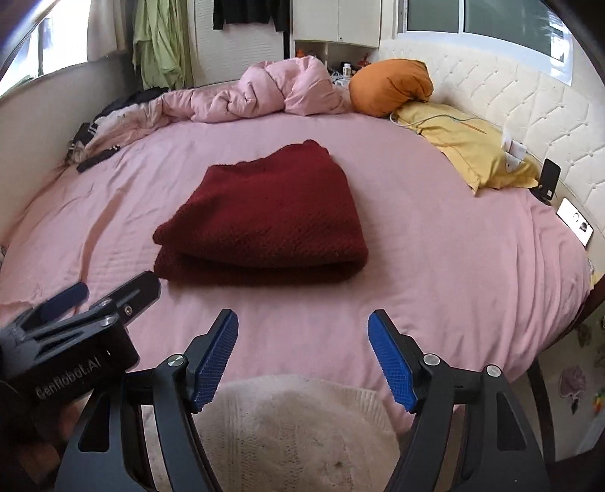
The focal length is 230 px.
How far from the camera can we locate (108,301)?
8.1 cm

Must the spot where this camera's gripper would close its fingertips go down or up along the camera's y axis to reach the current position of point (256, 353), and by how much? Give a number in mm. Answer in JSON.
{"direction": "down", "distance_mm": 66}

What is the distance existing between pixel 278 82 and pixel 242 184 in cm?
70.8

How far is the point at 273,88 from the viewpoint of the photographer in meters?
0.74

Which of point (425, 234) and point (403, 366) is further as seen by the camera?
point (425, 234)

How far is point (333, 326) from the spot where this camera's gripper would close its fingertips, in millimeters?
125

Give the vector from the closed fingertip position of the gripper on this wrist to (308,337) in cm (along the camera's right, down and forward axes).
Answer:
(0.6, 5.1, 10.4)

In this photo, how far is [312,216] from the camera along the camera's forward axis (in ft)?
0.91

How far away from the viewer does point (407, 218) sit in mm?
364

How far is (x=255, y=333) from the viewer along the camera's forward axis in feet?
0.78

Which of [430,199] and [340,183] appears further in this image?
[430,199]

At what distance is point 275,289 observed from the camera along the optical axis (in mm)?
276

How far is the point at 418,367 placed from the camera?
68 mm

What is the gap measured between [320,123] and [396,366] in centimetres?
79.7

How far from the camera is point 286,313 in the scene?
0.837ft

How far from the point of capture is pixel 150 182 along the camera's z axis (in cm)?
47.5

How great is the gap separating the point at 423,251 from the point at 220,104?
2.878 ft

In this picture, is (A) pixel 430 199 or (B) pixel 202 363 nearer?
(B) pixel 202 363

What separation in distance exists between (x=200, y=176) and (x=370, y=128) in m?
0.57

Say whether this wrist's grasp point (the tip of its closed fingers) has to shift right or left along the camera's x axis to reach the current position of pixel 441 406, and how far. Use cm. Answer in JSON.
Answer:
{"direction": "right", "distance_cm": 4.1}

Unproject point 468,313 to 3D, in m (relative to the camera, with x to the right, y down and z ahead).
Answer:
(0.214, 0.076, 0.234)

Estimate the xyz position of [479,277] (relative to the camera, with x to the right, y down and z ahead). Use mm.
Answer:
(267, 35, 273)

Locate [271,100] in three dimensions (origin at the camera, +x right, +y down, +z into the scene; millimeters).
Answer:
(-118, -601, 762)

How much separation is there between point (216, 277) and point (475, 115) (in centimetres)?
113.6

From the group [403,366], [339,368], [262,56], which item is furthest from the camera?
[262,56]

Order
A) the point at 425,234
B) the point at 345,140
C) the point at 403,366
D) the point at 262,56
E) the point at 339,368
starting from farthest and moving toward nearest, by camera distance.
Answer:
the point at 262,56 > the point at 345,140 > the point at 425,234 > the point at 339,368 > the point at 403,366

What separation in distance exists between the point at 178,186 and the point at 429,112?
2.772 feet
